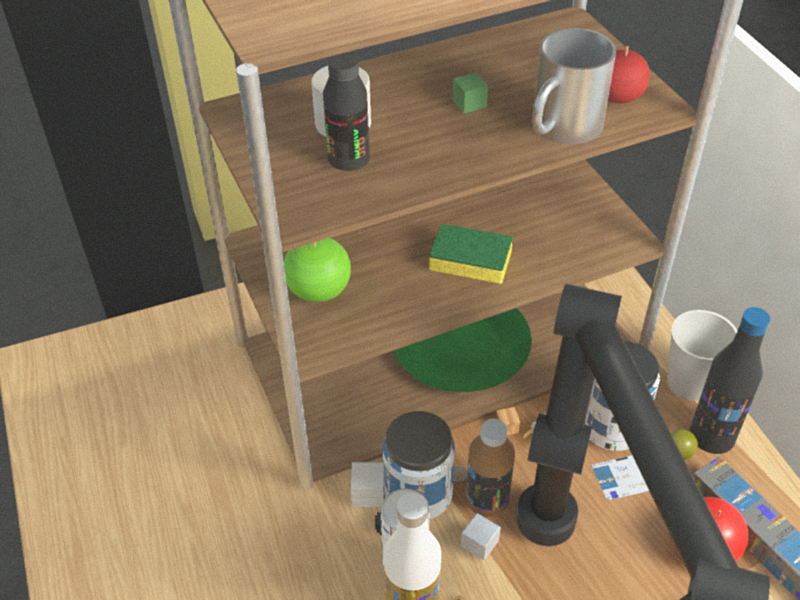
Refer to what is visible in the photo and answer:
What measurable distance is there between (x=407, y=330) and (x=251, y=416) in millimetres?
299

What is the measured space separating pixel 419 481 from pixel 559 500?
6.41 inches

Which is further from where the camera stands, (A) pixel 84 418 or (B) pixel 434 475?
(A) pixel 84 418

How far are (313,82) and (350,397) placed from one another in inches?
18.37

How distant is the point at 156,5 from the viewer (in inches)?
84.76

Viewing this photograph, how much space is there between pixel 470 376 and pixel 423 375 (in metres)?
0.07

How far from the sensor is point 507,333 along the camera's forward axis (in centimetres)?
140.2

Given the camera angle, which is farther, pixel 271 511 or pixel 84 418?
pixel 84 418

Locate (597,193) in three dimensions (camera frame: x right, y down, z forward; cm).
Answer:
(26.2, -14.1, 131.2)

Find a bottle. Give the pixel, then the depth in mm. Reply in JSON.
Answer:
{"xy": [731, 386], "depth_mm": 1180}

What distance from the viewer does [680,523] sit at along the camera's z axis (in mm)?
895

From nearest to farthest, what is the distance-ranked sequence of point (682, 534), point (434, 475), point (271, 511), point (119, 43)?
point (682, 534) < point (434, 475) < point (271, 511) < point (119, 43)

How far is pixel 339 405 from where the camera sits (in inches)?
52.31

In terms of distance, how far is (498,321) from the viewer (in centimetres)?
141.8

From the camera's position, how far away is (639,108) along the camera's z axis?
1.10 m

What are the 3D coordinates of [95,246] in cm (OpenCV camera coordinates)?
(-70.6, -12.4, 229.6)

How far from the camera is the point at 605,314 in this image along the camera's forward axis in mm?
1006

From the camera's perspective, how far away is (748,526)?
1.16 m

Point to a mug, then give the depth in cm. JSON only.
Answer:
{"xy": [571, 89], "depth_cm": 100.9}
